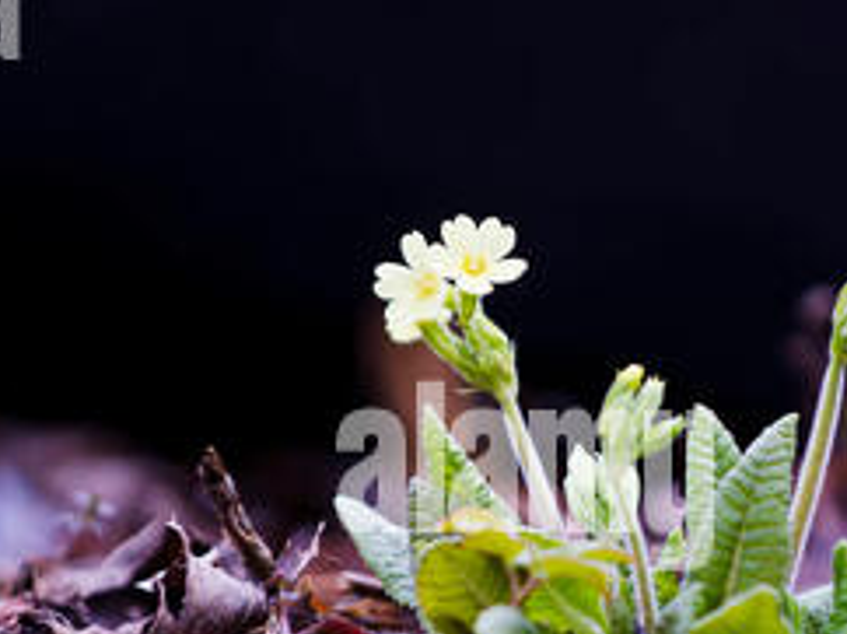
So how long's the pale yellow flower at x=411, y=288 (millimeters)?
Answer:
22
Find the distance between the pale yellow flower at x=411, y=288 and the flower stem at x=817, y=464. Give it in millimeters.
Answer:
90
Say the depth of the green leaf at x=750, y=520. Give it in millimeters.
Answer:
410
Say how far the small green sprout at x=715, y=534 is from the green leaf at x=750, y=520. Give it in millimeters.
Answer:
8
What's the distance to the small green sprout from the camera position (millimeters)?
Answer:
414
